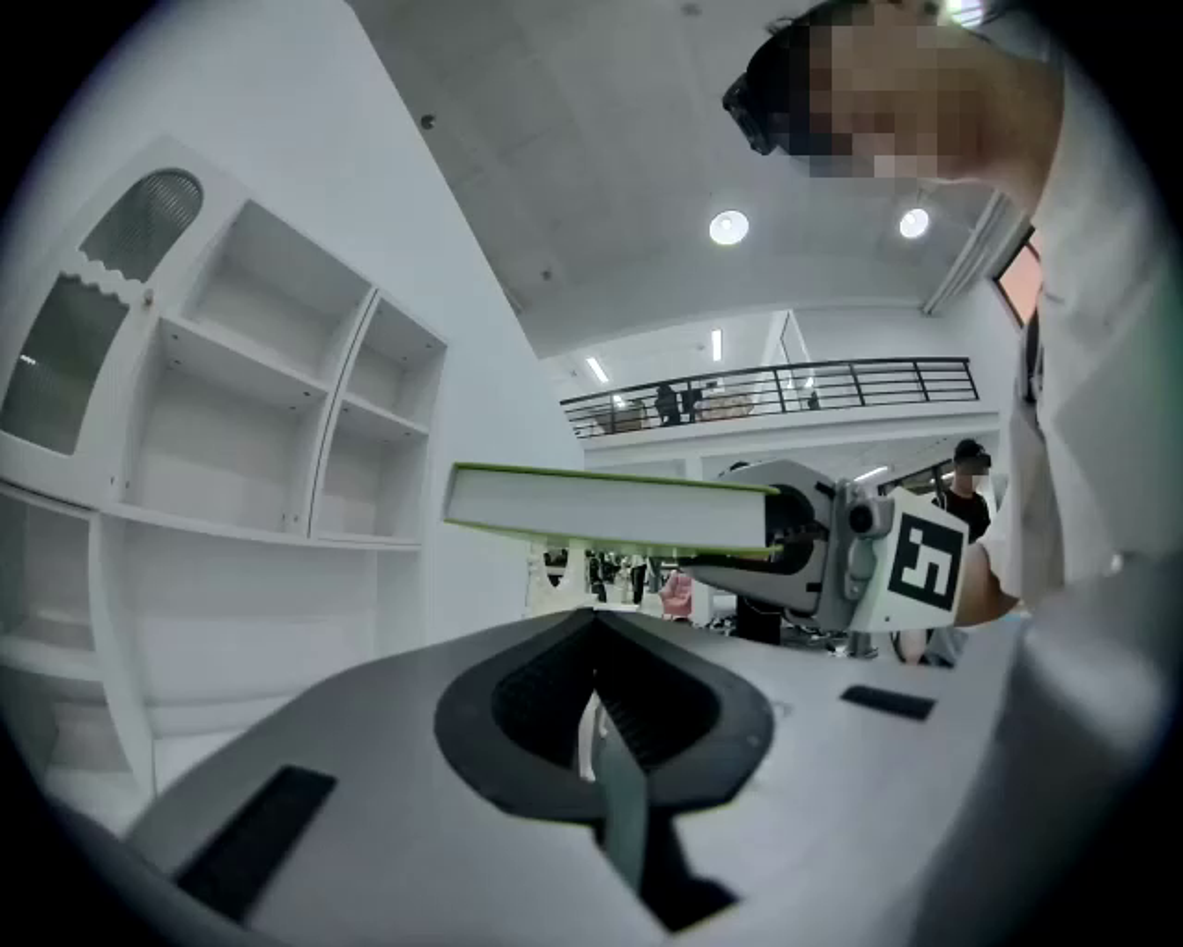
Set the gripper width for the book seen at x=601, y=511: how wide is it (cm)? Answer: The book seen at x=601, y=511: about 3.0cm.
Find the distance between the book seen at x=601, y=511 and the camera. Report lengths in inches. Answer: Its depth is about 4.5in.
